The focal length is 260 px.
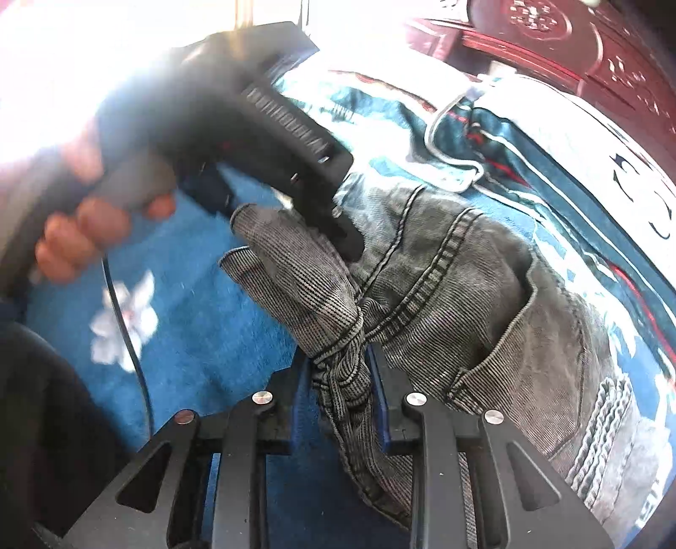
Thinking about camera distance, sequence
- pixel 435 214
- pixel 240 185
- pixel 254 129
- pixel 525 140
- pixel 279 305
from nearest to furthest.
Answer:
pixel 254 129, pixel 279 305, pixel 435 214, pixel 240 185, pixel 525 140

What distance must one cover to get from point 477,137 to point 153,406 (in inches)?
18.17

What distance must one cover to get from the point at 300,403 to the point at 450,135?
35.8 centimetres

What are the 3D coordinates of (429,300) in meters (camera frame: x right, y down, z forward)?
(0.047, 0.009, 0.123)

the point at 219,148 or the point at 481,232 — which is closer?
the point at 219,148

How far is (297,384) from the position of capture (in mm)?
87

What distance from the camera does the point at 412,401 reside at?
73 millimetres

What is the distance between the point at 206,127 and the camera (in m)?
0.074

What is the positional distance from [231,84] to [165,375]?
0.149 meters

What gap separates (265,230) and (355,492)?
0.134 meters

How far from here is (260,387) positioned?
0.127m

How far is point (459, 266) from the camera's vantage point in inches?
4.88

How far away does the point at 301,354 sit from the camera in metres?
0.109

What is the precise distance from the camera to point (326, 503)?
0.091 meters

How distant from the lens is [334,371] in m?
0.105

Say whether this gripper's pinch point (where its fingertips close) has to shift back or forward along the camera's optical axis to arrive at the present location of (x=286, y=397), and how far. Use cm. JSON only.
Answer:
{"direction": "back", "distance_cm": 5.0}

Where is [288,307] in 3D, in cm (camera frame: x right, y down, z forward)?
(-2.1, 1.1, 11.4)

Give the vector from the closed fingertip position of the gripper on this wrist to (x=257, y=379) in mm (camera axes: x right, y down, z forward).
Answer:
(-44, 17, 1)

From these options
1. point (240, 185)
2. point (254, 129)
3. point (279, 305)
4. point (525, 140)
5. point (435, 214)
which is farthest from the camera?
point (525, 140)

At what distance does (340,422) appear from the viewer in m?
0.104

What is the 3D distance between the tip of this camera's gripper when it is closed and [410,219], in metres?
0.089

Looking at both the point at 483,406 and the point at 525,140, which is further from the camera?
the point at 525,140

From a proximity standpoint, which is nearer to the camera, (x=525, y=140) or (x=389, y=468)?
(x=389, y=468)

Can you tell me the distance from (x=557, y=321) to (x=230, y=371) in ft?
0.633

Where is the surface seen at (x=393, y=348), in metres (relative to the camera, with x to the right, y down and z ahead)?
(0.028, 0.033, 0.122)

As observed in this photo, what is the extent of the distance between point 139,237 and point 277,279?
0.582ft

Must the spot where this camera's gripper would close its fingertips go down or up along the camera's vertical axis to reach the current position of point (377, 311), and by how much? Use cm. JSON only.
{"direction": "up", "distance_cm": 2.1}
